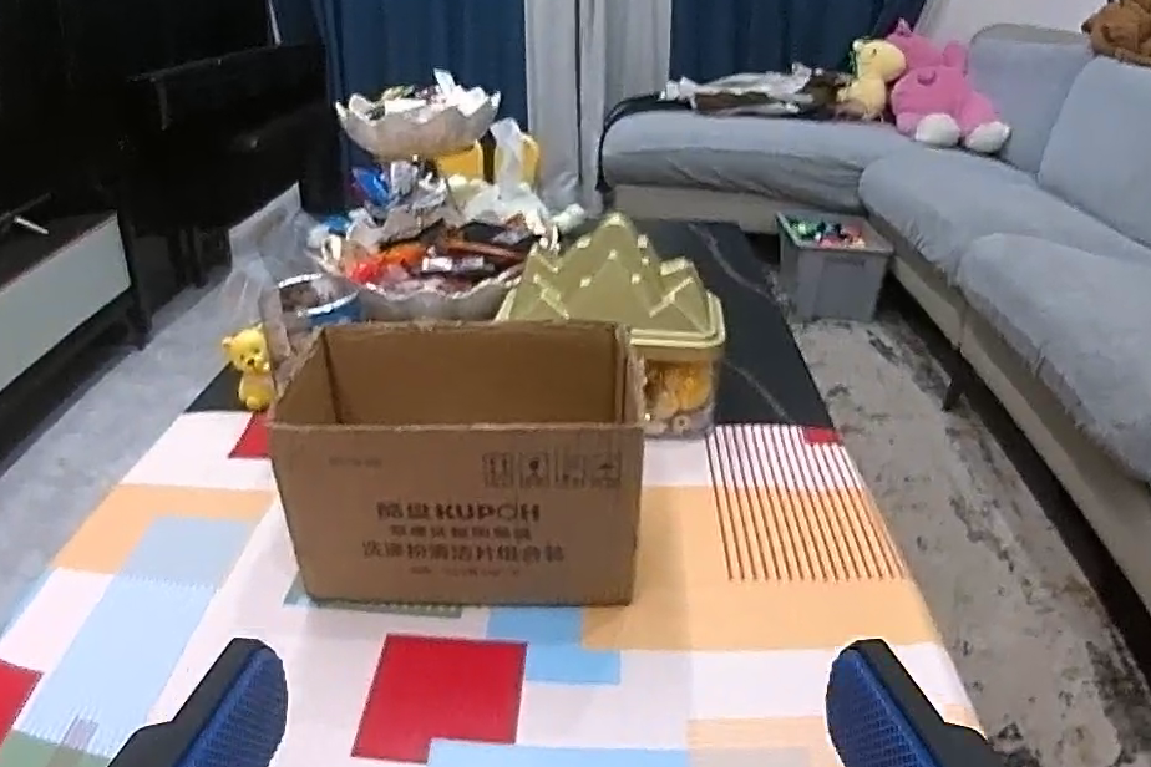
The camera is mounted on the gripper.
Query: In this image, is the cardboard box at (445, 461) narrower than 40 cm? Yes or no?
Result: Yes
Query: Along the viewing direction, how far away is the grey bin at (832, 282), in cm?
Result: 188.9 cm
Query: The cardboard box at (445, 461) — depth, in cm?
Result: 45.8 cm
